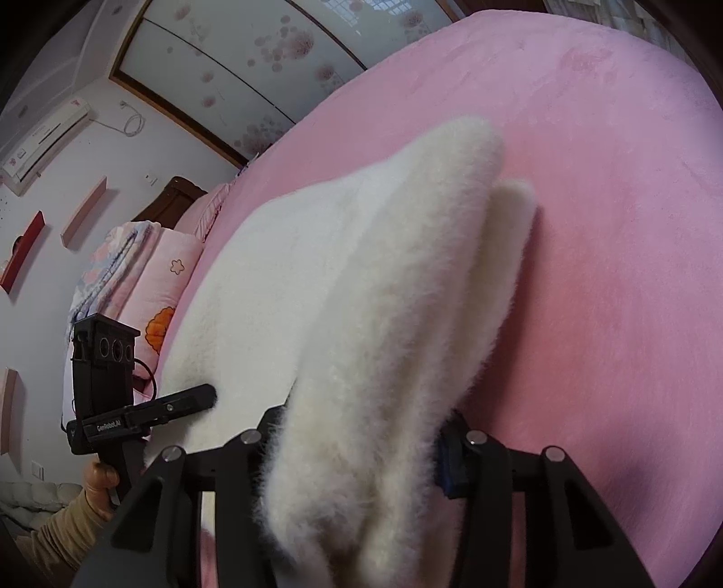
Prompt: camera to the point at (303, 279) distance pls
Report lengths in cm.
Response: Approximately 18.7 cm.

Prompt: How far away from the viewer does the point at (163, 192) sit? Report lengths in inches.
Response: Estimated at 54.6 in.

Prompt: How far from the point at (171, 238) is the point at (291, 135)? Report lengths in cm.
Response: I get 68.1 cm.

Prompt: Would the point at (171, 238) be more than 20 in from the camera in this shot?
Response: yes

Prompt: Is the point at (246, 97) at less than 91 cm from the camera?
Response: no

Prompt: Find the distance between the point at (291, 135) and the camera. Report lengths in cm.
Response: 101.4 cm from the camera.

